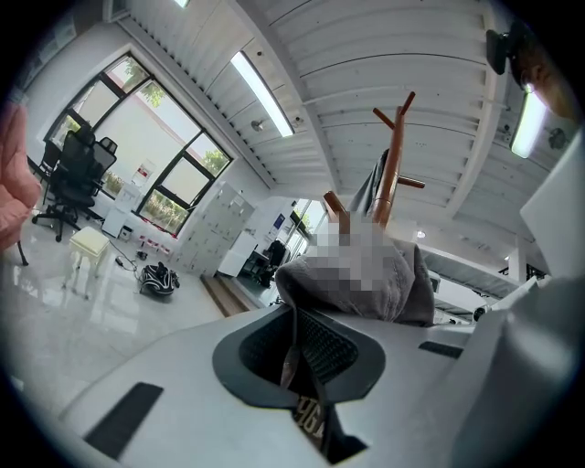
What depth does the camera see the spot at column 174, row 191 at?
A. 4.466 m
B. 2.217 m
B. 2.217 m
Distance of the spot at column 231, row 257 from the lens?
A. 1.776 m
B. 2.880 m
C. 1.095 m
B. 2.880 m
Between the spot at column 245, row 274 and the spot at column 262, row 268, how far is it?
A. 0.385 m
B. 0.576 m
B. 0.576 m
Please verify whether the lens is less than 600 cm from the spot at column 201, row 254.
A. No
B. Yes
B. Yes
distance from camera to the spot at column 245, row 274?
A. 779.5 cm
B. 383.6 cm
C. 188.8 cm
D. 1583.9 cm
B. 383.6 cm
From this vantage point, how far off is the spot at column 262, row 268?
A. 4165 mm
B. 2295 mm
A. 4165 mm
